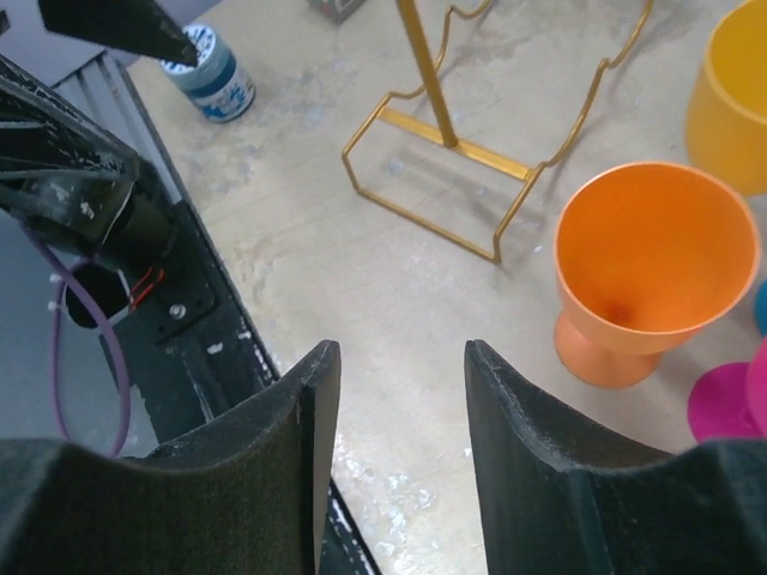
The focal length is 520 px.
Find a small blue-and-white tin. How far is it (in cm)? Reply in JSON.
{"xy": [216, 84], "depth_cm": 49.7}
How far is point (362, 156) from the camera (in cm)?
48.4
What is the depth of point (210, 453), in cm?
7.0
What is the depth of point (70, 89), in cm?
61.7
